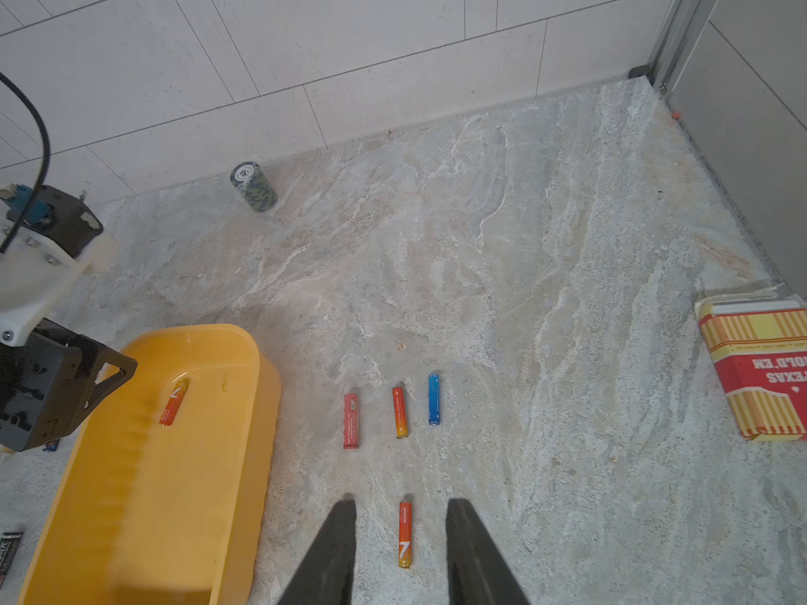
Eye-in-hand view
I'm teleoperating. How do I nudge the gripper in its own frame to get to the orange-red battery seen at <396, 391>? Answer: Left 0.5 centimetres, down 11.4 centimetres, forward 20.0 centimetres
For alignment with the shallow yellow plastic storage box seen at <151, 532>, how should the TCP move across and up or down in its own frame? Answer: Left 23.9 centimetres, down 22.5 centimetres
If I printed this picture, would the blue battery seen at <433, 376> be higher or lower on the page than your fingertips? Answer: Higher
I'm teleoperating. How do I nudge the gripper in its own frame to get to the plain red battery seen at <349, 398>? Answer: Left 5.1 centimetres, down 12.2 centimetres, forward 20.0 centimetres
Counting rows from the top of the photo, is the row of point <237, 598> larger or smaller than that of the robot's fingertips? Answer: Larger
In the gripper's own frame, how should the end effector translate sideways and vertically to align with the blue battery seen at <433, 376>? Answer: Right 3.0 centimetres, down 10.2 centimetres
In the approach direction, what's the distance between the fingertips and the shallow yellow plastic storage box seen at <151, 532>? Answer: 14.1 centimetres
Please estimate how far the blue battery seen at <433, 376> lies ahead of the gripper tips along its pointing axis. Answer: 20.5 centimetres
